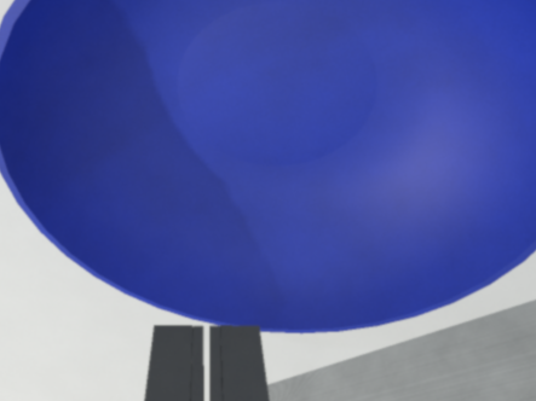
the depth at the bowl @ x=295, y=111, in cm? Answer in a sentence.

The camera is separated from the bowl @ x=295, y=111 by 21.3 cm.

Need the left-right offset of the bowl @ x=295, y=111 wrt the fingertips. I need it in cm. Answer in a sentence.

With respect to the gripper tips, the lateral displacement of the bowl @ x=295, y=111 is 3.3 cm to the right.

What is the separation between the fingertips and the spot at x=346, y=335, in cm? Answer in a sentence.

The separation between the fingertips and the spot at x=346, y=335 measures 24.1 cm.

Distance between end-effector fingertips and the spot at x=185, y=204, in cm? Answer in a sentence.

The spot at x=185, y=204 lies roughly 14.0 cm from the fingertips.

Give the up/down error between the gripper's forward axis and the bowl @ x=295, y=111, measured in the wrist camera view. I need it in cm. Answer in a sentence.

The gripper's vertical error to the bowl @ x=295, y=111, expressed in its own frame, is 1.0 cm up.

